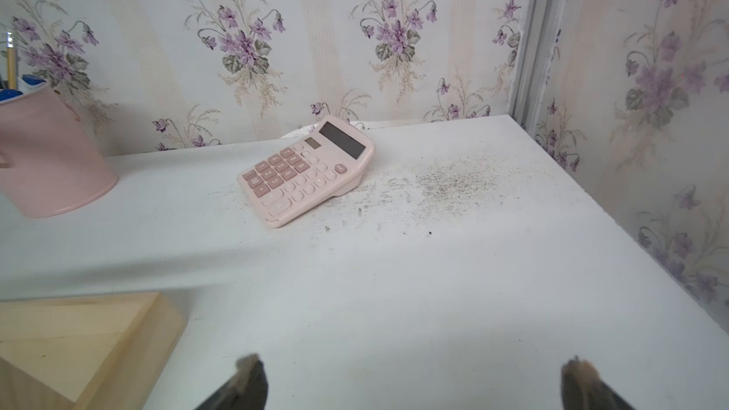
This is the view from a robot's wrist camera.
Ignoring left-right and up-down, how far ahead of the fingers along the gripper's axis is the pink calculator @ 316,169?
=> Around 26.8 centimeters forward.
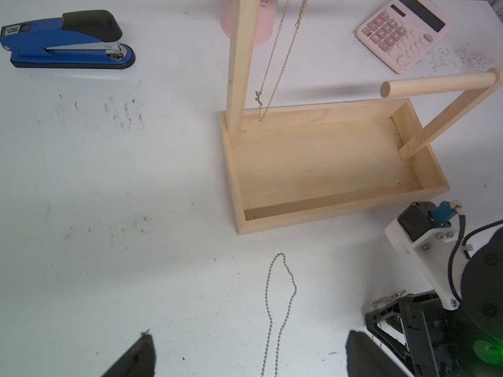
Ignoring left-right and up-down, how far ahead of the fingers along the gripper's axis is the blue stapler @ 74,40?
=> Around 31.7 centimeters forward.
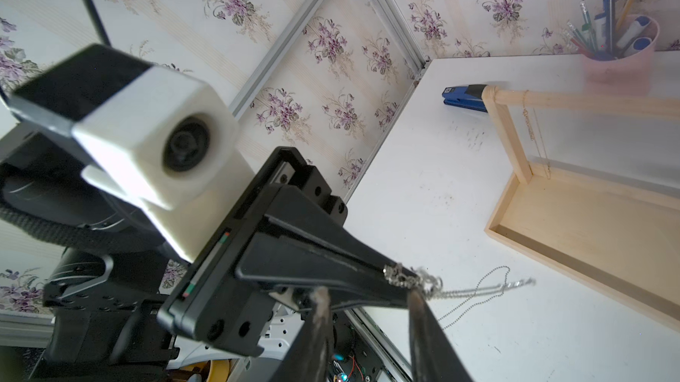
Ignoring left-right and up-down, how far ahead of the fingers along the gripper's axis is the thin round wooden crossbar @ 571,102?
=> Around 21.9 centimeters forward.
